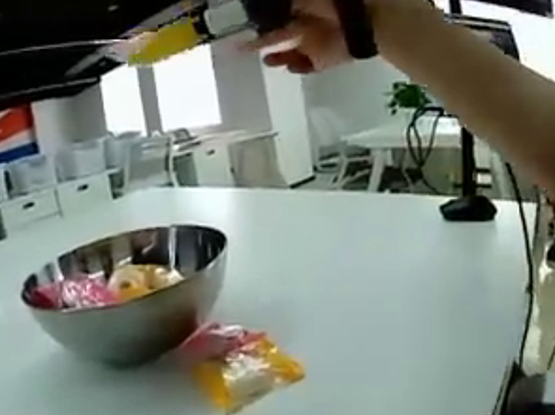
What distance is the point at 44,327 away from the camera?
10.58 inches

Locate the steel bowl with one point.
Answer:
(126, 292)

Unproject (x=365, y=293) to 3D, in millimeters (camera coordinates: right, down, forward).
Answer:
(94, 90, 406)

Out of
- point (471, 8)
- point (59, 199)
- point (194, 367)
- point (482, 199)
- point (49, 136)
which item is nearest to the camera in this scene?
point (194, 367)

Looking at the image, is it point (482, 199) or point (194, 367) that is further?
point (482, 199)

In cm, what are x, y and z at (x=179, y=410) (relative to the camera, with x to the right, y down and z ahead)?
(-7.3, 15.0, 26.1)

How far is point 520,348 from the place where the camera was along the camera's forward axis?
27.4 cm

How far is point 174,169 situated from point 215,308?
8.693 ft

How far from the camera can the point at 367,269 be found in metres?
0.47

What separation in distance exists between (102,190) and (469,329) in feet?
8.50

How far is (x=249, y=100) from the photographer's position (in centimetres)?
443.0

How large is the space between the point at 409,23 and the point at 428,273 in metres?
0.28

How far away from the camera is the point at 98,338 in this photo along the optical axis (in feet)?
0.86

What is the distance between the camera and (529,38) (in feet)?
11.12

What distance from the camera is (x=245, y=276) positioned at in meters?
0.49

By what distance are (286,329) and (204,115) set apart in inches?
214.34

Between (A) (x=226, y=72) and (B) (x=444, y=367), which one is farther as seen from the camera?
(A) (x=226, y=72)

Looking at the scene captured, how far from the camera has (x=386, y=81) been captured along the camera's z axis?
4623 millimetres
